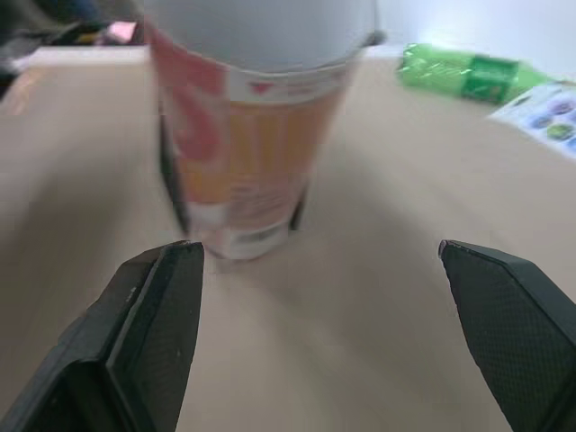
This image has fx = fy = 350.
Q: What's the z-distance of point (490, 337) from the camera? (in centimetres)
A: 7.8 cm, roughly.
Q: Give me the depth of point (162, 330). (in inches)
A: Approximately 2.6 in.
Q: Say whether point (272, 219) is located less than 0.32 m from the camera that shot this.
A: Yes.
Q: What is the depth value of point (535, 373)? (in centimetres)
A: About 6.4 cm from the camera.
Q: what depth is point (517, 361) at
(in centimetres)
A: It's 6.9 cm away.
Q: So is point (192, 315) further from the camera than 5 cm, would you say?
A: Yes.
